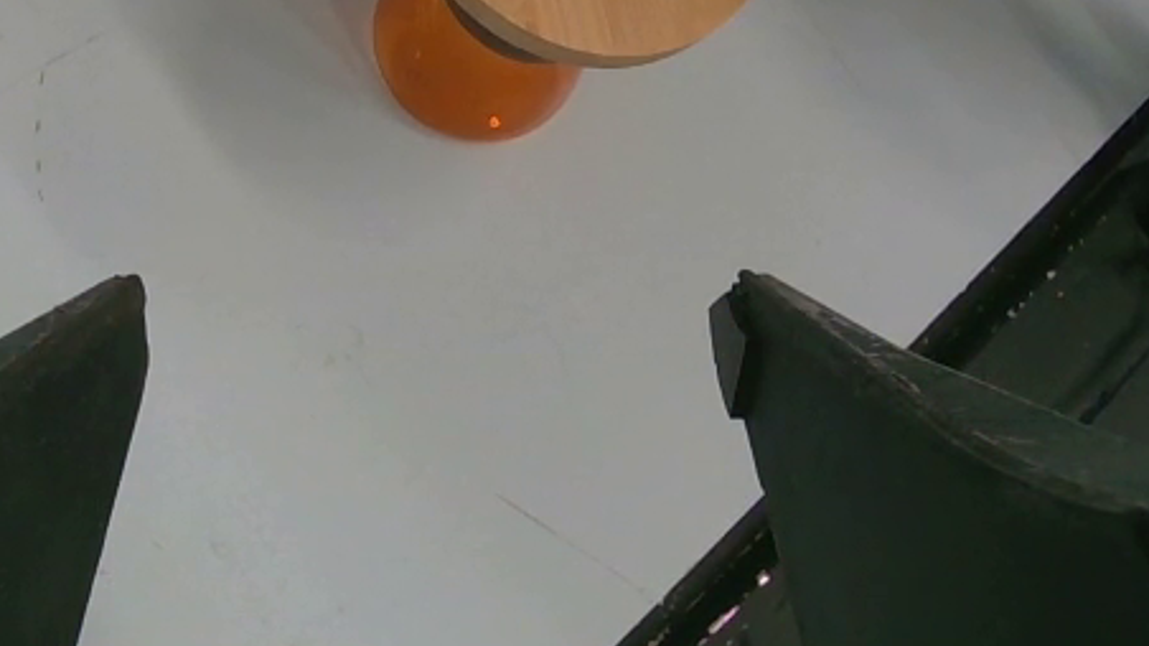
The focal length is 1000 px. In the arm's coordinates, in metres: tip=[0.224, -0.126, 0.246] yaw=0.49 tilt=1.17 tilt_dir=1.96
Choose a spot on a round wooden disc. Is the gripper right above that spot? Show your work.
Round wooden disc: at (568, 3)
Spot straight below the gripper: (293, 398)
Error right in the image: about 0.062 m
Error up in the image: about 0.101 m
Image right, in the arm's axes = (cos(yaw), sin(yaw)) = (cos(0.49), sin(0.49)) = (0.882, 0.471)
Image up, in the arm's axes = (-sin(yaw), cos(yaw)) = (-0.471, 0.882)
Move = error right * image right + error up * image up = 0.062 * (0.882, 0.471) + 0.101 * (-0.471, 0.882) = (0.007, 0.118) m
Target = tip + move = (0.224, -0.126) + (0.007, 0.118) = (0.231, -0.008) m
Length of the move = sqrt(0.007^2 + 0.118^2) = 0.118 m
Lined up (within 0.02 m)? 0.118 >= 0.02, so no
